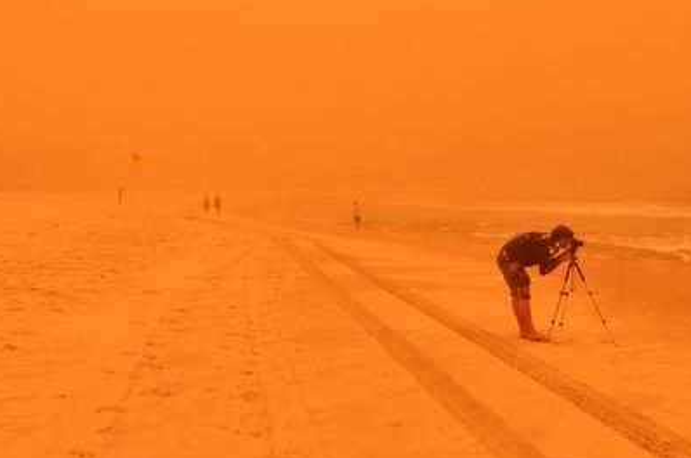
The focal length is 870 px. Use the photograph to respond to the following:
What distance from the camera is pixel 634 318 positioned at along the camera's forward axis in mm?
16300

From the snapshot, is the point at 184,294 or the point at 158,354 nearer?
the point at 158,354

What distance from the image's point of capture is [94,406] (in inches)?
333

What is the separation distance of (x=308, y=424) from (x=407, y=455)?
1.24 metres

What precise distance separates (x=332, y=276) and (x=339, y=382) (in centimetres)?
1181

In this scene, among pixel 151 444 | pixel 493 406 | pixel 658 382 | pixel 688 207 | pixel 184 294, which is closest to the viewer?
pixel 151 444

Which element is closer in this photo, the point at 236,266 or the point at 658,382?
the point at 658,382

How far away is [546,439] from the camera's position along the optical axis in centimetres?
767

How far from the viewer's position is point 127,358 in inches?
420

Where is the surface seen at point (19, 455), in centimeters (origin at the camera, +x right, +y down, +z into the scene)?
(-249, 174, 698)

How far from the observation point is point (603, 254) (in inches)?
1290

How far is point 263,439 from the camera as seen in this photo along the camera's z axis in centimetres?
762

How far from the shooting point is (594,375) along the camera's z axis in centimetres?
1067

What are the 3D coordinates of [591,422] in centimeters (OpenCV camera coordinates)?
(237, 186, 833)

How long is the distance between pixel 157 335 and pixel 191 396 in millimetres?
3421

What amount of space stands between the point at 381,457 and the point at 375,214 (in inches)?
2665

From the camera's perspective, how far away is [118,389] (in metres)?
9.16

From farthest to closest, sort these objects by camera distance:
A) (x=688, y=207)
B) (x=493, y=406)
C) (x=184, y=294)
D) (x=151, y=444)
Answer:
(x=688, y=207)
(x=184, y=294)
(x=493, y=406)
(x=151, y=444)

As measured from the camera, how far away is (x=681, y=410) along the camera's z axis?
9.09 meters

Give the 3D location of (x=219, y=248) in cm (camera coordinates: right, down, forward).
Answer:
(-409, 64, 2902)

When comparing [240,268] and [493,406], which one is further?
[240,268]

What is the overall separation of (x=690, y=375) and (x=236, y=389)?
19.1 ft

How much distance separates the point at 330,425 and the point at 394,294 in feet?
34.5
